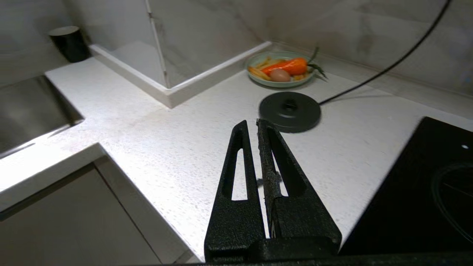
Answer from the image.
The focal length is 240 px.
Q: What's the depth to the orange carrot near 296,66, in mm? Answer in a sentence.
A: I'd say 636 millimeters.
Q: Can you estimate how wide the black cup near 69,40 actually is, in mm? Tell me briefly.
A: Looks like 86 millimeters.
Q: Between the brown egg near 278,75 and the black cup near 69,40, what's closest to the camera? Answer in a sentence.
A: The brown egg sits closer.
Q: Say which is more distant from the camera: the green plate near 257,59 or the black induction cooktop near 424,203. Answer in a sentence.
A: The green plate is deeper.
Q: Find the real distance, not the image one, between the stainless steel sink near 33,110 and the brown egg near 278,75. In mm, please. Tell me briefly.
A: Just about 823 millimeters.
